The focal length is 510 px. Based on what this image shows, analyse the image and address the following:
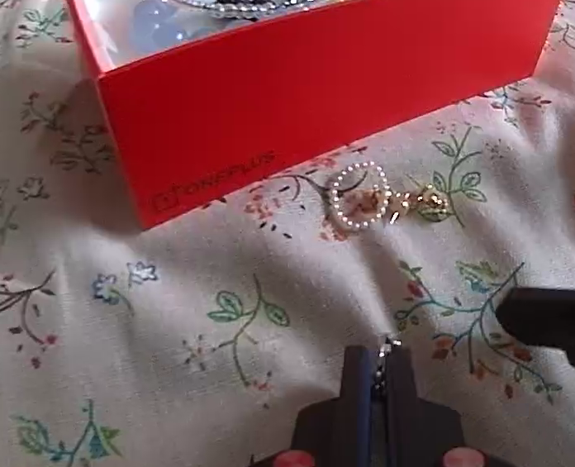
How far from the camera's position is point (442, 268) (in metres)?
0.146

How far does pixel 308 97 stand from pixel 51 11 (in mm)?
164

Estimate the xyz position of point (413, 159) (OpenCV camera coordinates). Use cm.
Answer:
(4.3, -2.6, 16.9)

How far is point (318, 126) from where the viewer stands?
6.24 inches

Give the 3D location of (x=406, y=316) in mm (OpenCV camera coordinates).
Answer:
(33, 23, 137)

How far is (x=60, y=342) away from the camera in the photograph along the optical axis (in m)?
0.128

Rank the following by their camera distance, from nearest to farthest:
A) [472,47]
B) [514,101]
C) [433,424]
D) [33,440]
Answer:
[433,424], [33,440], [472,47], [514,101]

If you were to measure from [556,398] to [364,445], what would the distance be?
0.068 meters

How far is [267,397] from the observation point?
0.123 m

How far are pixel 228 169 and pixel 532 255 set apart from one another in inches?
3.90

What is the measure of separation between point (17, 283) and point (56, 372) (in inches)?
1.22

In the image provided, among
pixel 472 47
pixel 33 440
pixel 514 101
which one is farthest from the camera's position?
pixel 514 101

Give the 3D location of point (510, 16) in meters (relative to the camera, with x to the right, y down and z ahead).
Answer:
(0.080, -0.082, 0.163)

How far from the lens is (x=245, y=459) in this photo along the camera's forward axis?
0.113 meters

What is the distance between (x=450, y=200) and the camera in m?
0.160

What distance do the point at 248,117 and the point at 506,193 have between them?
0.090 m

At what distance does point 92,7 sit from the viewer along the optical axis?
157 millimetres

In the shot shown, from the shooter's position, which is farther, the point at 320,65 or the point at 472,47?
the point at 472,47

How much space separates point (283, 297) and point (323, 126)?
57 millimetres

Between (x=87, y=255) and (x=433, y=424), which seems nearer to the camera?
(x=433, y=424)

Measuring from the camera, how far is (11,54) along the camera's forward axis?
19.9 centimetres

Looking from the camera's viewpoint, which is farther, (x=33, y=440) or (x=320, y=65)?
(x=320, y=65)

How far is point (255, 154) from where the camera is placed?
6.06 inches
